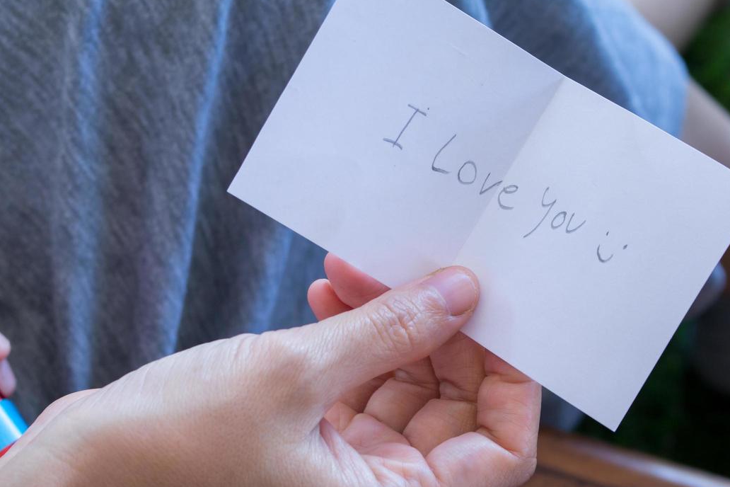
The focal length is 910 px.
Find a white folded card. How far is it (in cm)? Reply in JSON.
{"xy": [496, 186], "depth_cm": 30.0}
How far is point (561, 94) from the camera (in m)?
0.295
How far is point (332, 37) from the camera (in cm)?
29.2
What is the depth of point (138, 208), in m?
0.345
